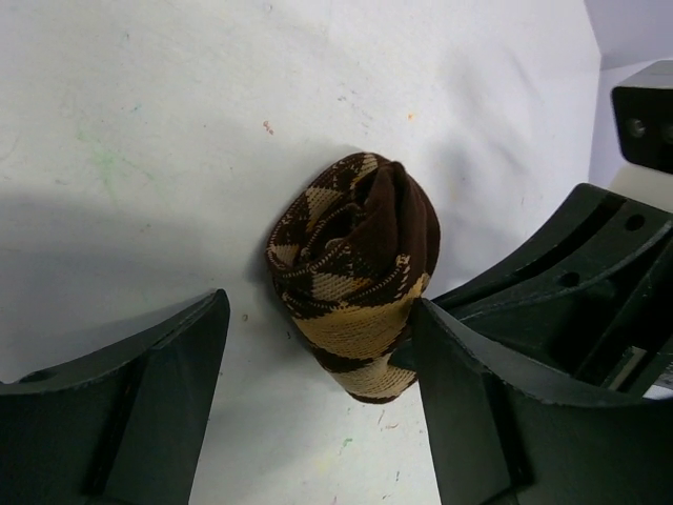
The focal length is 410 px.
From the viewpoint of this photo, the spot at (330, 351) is 161 mm away.
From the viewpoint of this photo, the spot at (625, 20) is 539 mm away.
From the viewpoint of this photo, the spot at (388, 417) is 250 mm away.
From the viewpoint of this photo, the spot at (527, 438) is 61 mm away.
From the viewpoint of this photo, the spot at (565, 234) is 183 mm away.
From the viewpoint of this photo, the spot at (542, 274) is 177 mm away.
